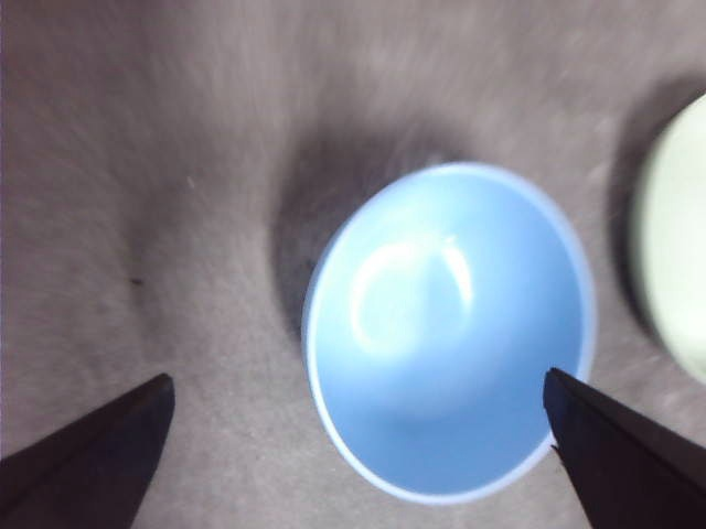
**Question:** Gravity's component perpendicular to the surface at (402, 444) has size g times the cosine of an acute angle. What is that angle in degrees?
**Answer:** approximately 58°

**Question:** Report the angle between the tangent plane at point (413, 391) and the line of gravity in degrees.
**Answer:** approximately 67°

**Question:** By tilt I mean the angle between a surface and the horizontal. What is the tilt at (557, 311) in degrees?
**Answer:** approximately 59°

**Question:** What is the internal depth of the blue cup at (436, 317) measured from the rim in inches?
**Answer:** approximately 2 inches

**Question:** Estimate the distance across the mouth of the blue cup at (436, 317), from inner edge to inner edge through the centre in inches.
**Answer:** approximately 5 inches

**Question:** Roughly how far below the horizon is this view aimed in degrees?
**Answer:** approximately 68°

